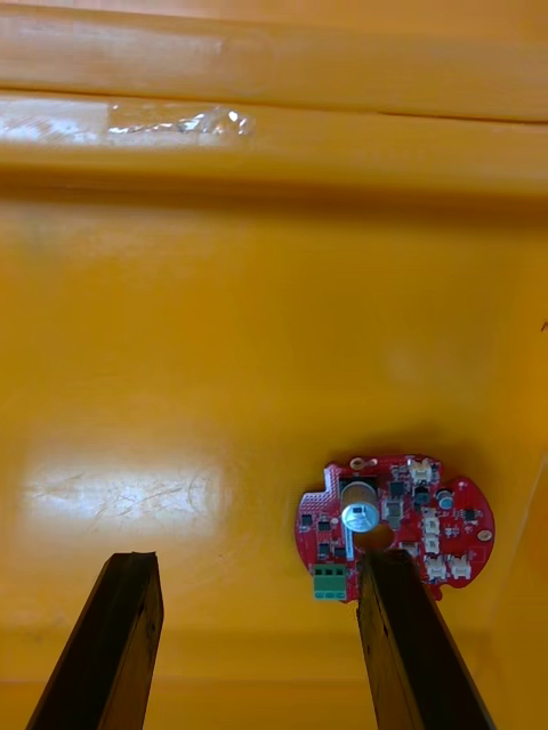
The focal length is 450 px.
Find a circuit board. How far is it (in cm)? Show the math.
Location: (397, 527)
Edge pixels: (295, 530), (493, 525)
Span in pixels = sqrt((493 - 295)^2 + (530 - 525)^2) = 198 px
True span ≈ 9.0 cm
Distance from the camera = focal length * true span / span in pixels = 450 * 9.0 / 198 = 20.5 cm
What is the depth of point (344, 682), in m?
0.259
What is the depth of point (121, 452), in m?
0.200
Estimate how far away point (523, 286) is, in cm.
18.0
